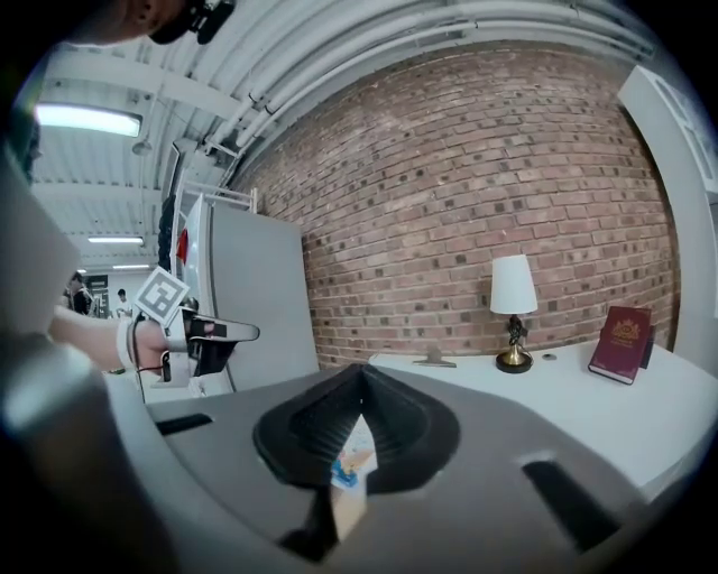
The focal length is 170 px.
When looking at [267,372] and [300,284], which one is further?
[300,284]

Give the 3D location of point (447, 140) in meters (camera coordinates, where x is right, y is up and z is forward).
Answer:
(0.393, 0.648, 0.587)

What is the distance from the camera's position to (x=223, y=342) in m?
0.214

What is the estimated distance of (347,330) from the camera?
0.909 m

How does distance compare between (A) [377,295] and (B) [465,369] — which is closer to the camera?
(B) [465,369]

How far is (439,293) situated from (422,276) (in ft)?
0.330

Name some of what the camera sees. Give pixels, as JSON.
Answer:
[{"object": "box", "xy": [353, 462]}]

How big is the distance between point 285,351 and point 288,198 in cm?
101.7

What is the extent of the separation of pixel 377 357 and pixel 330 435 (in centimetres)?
77.3

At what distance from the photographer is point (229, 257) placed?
22.67 inches

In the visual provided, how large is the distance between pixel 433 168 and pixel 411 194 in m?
0.158

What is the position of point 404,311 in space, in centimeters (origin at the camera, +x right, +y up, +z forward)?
(19.8, -13.0, 74.8)

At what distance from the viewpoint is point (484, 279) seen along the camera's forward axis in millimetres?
580

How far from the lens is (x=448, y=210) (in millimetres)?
628

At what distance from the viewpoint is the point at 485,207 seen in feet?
1.817

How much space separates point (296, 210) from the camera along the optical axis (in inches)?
41.68

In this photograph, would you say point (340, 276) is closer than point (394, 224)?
No

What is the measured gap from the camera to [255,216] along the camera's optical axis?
0.690m
